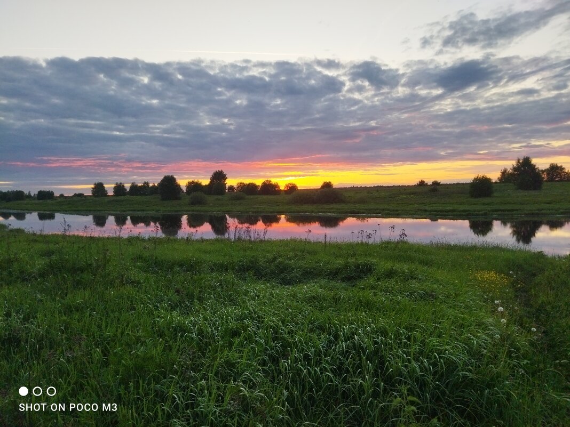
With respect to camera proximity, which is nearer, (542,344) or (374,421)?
(374,421)

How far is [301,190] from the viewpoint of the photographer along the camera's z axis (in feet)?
258

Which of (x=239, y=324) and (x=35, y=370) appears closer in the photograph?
(x=35, y=370)

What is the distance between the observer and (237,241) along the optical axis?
53.1 feet

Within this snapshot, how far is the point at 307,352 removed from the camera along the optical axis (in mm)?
4418

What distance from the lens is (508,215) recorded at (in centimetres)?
3981

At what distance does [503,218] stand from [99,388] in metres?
43.9

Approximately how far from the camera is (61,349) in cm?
439

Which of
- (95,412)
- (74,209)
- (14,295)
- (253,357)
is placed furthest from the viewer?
(74,209)

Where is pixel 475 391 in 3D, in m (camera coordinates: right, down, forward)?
(2.38, 2.23, 3.94)

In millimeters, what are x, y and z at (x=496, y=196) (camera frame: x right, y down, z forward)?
(42174, -3404, 62594)

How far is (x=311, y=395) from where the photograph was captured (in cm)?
393

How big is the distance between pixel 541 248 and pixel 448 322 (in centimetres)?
1877

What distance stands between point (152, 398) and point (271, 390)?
1.34 meters

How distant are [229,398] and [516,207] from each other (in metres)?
53.7

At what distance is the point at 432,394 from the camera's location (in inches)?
156

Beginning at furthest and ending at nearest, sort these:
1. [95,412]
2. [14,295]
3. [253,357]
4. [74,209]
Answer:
[74,209] → [14,295] → [253,357] → [95,412]

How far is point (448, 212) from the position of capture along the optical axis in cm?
4516

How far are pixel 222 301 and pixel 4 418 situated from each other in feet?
12.3

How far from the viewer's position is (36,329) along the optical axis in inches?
189

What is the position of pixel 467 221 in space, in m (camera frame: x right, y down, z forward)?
(20.98, 0.92, 36.16)

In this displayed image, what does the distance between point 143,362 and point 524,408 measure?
4.62m
